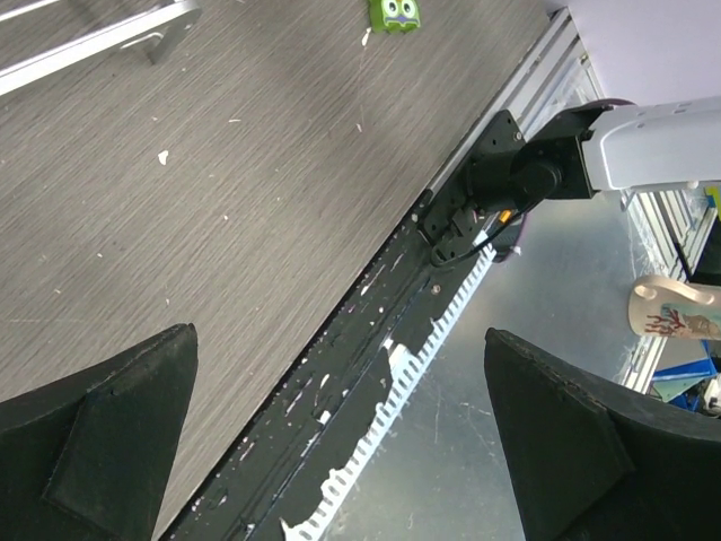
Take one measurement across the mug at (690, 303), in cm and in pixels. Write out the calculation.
Actual size ~ 8.4 cm
Opposite edges: (688, 338), (692, 283)
Size in the image = sqrt((692 - 688)**2 + (338 - 283)**2) = 55 px
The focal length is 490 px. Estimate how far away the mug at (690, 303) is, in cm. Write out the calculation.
Depth = focal length * actual size / size in the image = 490 * 8.4 / 55 = 74.8 cm
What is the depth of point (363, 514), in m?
0.474
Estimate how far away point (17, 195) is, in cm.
30.3
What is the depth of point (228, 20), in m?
0.379
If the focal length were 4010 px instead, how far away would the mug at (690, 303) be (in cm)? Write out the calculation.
Depth = focal length * actual size / size in the image = 4010 * 8.4 / 55 = 612.4 cm
